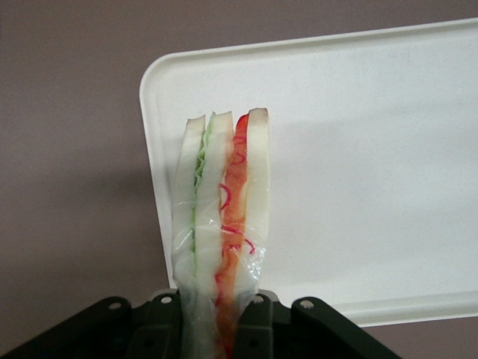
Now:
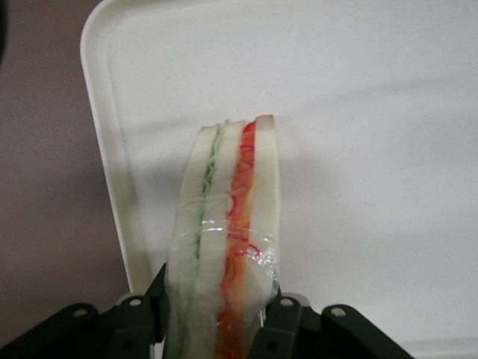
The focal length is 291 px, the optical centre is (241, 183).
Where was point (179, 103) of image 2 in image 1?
hidden
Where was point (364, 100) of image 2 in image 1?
[336, 132]
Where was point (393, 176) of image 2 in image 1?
[354, 184]
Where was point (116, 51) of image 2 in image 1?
[163, 92]
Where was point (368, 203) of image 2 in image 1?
[337, 202]
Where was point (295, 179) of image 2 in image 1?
[288, 185]
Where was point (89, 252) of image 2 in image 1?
[134, 237]
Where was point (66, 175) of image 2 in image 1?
[118, 179]
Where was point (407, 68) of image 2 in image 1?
[364, 112]
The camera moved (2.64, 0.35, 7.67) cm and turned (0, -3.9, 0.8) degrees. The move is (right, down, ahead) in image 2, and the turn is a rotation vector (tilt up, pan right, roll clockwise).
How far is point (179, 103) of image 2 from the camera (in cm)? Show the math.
Same point in image 1: hidden, so can't triangulate
Estimated depth ≈ 18.6 cm
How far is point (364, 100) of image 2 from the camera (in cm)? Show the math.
Same point in image 1: (336, 132)
Lens distortion: small
Corrected for the turn = (336, 132) rotated by (0, 3.9, -0.8) degrees = (358, 129)
Parallax in y = 129 - 100 = 29 px
Pixels from centre = 129 - 183 = -54 px
Depth = (focal length · move down - pixels from centre · move ahead) / parallax = (291 · 0.35 - (-54) · 7.67) / 29 = (101.85 - (-414.18)) / 29 = 516.03 / 29 = 17.8 cm
